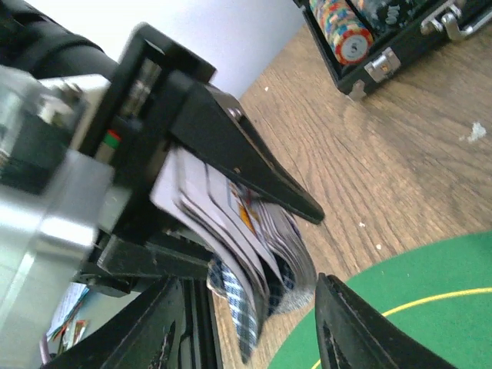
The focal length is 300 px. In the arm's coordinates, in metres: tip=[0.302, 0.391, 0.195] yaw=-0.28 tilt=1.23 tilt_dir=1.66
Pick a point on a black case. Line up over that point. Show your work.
Black case: pixel (395, 49)
Spot straight below the gripper: (249, 292)
Gap right in the image ≈ 0.059 m
Gap up in the image ≈ 0.236 m
Image right, in the arm's axes = (cos(yaw), sin(yaw)) = (cos(-0.28), sin(-0.28)) = (0.961, -0.276)
Image up, in the arm's axes = (-sin(yaw), cos(yaw)) = (0.276, 0.961)
Move = gap right × image right + gap up × image up = 0.059 × (0.961, -0.276) + 0.236 × (0.276, 0.961) = (0.122, 0.211) m
Goal = tip + move = (0.302, 0.391) + (0.122, 0.211) = (0.424, 0.602) m
Distance to move = √(0.122² + 0.211²) = 0.244 m
Lined up to begin with (within 0.02 m)? 0.244 ≥ 0.02, so no
